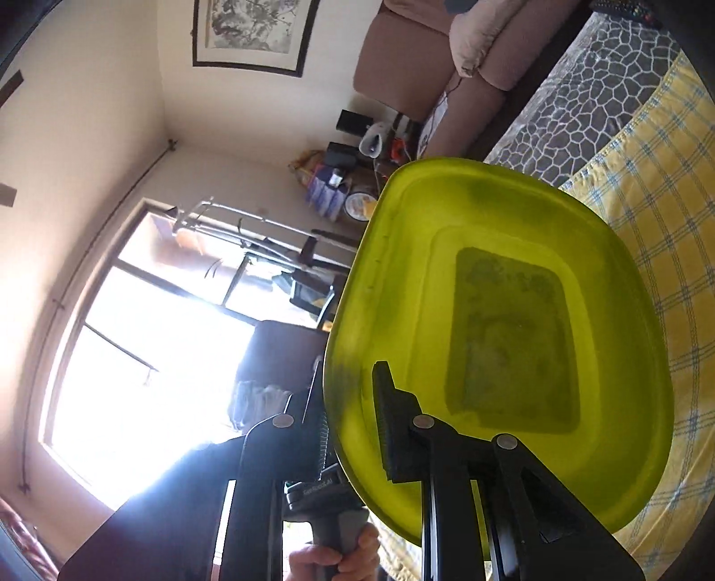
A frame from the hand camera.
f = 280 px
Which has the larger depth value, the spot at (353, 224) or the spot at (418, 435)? The spot at (353, 224)
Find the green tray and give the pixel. (514, 340)
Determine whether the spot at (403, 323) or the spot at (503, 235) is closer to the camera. The spot at (403, 323)
